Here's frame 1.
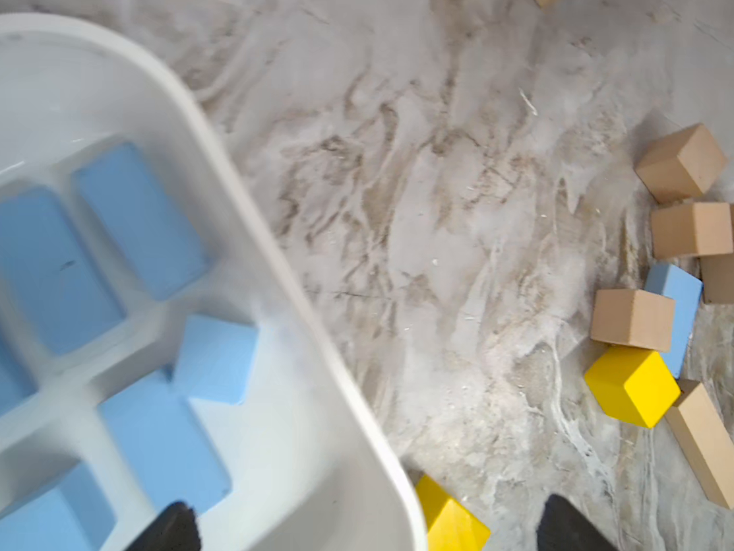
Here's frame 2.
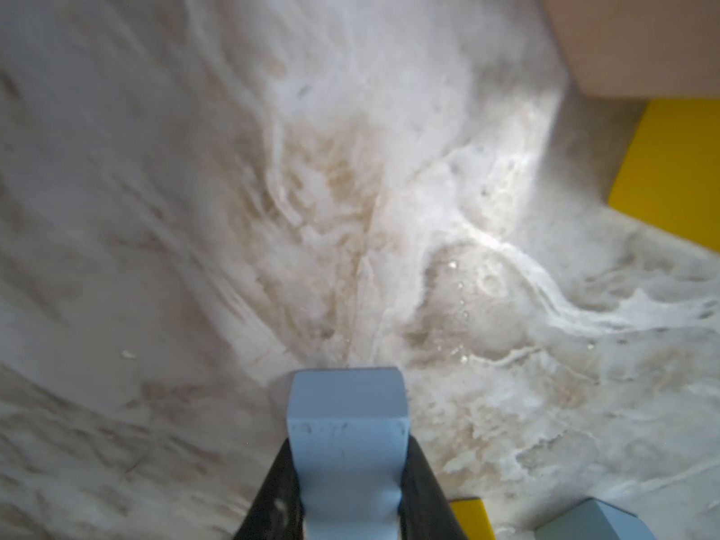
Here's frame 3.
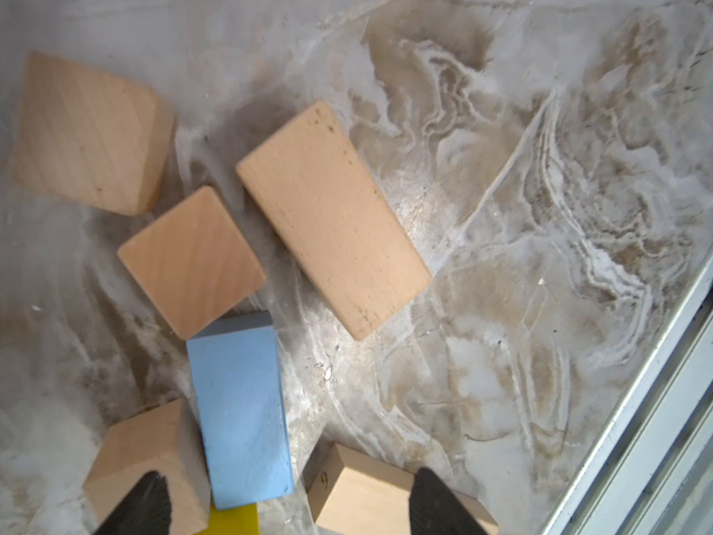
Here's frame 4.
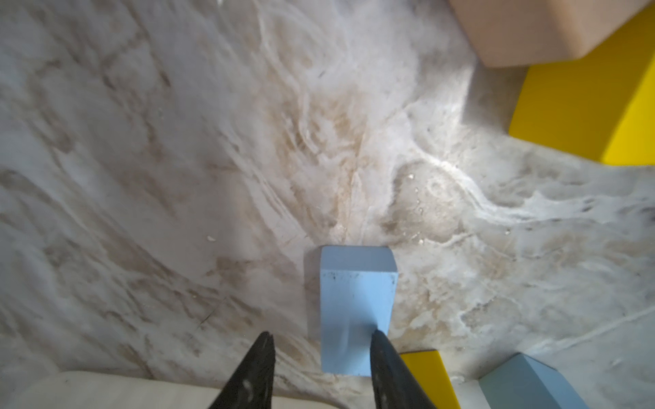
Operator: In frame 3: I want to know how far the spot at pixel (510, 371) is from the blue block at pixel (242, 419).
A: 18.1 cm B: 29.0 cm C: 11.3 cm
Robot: C
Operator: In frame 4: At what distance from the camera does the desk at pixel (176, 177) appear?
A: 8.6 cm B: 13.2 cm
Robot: A
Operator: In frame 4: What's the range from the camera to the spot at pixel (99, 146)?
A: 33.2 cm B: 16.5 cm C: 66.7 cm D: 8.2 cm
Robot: D
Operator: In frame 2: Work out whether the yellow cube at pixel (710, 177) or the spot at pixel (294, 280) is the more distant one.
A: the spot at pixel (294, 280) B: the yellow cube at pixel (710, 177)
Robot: A
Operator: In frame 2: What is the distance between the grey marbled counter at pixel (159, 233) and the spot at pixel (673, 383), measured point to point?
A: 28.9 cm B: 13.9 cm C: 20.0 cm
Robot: B
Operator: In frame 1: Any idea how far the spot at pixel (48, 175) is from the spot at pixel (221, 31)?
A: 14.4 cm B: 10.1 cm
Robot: B
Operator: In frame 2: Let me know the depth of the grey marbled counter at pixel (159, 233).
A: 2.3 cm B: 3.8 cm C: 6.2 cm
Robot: C
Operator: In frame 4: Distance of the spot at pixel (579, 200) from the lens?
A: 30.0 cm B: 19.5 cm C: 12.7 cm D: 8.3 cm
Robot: D
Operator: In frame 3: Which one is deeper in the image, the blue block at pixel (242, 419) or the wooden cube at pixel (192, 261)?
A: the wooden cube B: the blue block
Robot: B
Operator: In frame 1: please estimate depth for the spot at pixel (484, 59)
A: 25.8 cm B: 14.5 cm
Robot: A
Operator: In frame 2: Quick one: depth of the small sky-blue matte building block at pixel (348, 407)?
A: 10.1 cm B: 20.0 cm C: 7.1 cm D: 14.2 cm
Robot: C
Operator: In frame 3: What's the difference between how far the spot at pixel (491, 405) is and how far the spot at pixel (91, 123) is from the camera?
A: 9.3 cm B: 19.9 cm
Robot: A
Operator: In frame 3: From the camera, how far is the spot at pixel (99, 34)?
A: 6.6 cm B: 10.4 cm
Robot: B
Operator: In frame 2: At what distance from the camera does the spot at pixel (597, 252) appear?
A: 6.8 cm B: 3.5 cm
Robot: A
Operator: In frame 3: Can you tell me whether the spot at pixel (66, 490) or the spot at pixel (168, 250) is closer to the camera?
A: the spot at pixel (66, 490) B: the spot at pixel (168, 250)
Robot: B
